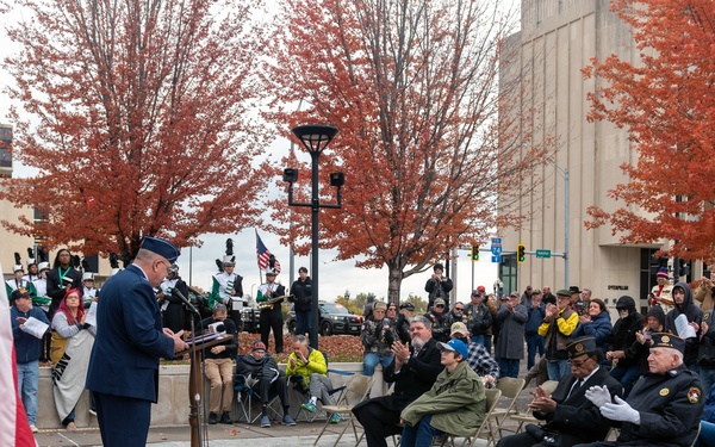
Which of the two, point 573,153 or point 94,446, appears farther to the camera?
point 573,153

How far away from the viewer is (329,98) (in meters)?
21.3

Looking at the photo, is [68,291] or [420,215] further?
[420,215]

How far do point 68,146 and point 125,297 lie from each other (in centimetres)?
1456

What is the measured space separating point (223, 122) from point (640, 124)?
30.6ft

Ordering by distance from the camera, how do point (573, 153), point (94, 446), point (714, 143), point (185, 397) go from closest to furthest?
point (94, 446)
point (185, 397)
point (714, 143)
point (573, 153)

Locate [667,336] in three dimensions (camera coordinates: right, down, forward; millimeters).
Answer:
(2582, 942, 8078)

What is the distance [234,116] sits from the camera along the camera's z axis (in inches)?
851

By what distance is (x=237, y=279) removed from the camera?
61.1 feet

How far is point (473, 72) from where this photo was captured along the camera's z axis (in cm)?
2114

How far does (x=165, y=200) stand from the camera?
20750mm

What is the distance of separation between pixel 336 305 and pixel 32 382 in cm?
2158

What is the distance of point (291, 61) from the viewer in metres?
21.4

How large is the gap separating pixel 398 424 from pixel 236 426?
4030 millimetres

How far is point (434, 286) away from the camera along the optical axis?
2000cm

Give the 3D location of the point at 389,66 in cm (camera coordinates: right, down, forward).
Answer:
(68, -337, 2083)

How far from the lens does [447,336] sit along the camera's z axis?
1573 centimetres

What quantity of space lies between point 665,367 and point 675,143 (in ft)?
48.9

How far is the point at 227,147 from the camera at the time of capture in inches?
850

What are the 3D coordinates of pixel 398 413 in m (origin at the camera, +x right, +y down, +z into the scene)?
(0.46, 2.13, 10.91)

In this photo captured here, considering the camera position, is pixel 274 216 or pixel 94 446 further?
pixel 274 216

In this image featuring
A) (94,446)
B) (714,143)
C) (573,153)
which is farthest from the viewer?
(573,153)

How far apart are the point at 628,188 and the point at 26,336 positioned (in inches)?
615
